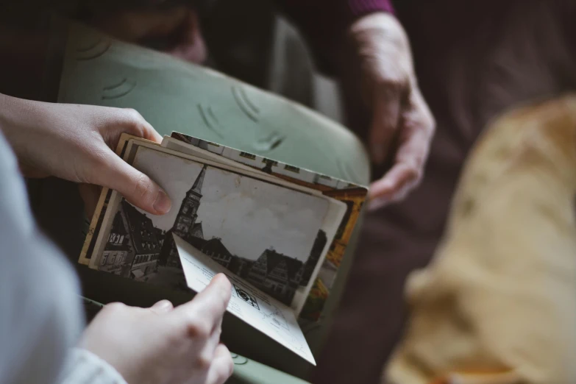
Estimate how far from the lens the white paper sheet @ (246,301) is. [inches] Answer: 14.6in.
